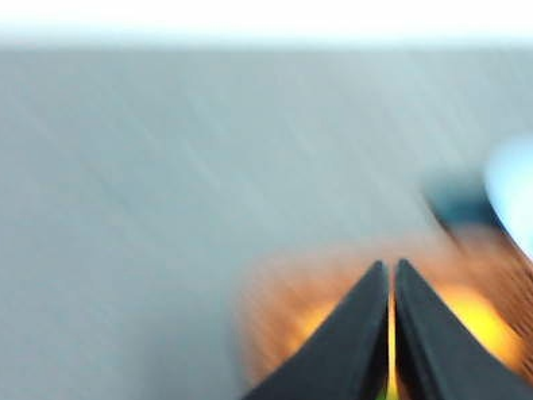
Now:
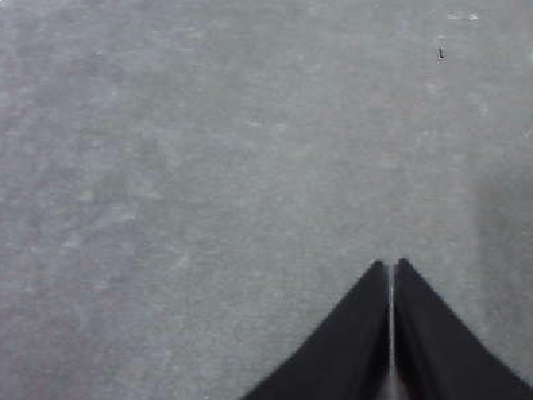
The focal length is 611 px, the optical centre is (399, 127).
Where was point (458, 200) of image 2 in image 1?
[113, 359]
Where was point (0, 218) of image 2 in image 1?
out of view
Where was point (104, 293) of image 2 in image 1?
out of view
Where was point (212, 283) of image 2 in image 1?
out of view
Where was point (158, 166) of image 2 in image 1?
out of view
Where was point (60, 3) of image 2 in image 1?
out of view
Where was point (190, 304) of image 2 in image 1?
out of view
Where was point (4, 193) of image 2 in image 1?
out of view
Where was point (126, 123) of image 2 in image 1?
out of view
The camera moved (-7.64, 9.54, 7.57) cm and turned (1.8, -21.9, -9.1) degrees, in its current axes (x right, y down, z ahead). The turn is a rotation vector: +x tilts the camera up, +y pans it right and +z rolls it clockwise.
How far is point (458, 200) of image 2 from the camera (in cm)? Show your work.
Same point in image 1: (113, 359)
Lens distortion: small
Without the rotation = (113, 359) rotated by (-1.8, 21.9, 9.1) degrees = (332, 330)
Parallax in y = 330 - 200 = 130 px
Pixels from centre = 330 - 127 = 203 px
Depth = (focal length · move down - pixels from centre · move ahead) / parallax = (611 · 9.54 - 203 · 7.57) / 130 = (5828.94 - 1536.71) / 130 = 4292.23 / 130 = 33.0 cm
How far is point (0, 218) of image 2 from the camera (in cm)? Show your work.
Same point in image 1: out of view, so can't triangulate
Depth ≈ 29.5 cm
